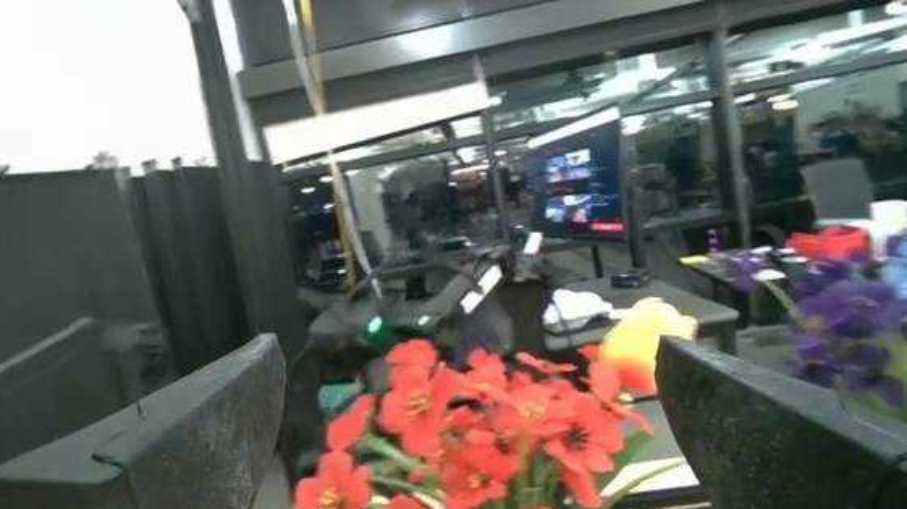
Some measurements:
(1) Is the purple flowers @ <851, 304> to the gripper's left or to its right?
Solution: Right for the purple flowers @ <851, 304>.
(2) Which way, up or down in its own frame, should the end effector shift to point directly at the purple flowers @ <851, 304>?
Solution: Move the gripper down.
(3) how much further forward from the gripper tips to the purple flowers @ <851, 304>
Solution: Looks like 155mm.
